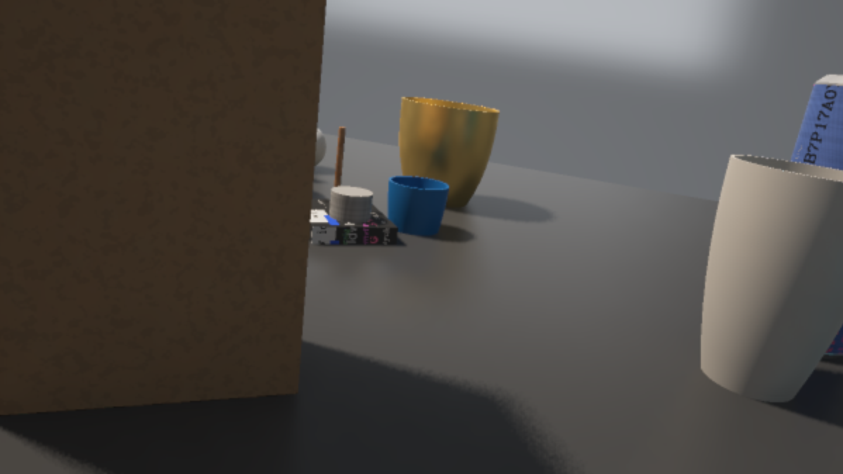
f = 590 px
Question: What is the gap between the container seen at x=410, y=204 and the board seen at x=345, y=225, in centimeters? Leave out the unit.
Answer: 0.6

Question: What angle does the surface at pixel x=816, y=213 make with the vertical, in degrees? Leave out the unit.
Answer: 2

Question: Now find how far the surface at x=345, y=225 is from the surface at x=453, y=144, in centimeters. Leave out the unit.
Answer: 14.0

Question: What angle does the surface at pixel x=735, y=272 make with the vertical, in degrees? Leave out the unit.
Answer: 7

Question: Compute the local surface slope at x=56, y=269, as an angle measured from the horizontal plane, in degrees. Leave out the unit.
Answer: 90

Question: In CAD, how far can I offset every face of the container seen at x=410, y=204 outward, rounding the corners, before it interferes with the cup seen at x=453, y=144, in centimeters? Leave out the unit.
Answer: 4.3

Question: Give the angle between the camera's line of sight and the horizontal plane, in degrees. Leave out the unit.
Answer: 16

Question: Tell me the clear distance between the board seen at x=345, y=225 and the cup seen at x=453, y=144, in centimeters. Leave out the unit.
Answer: 6.5

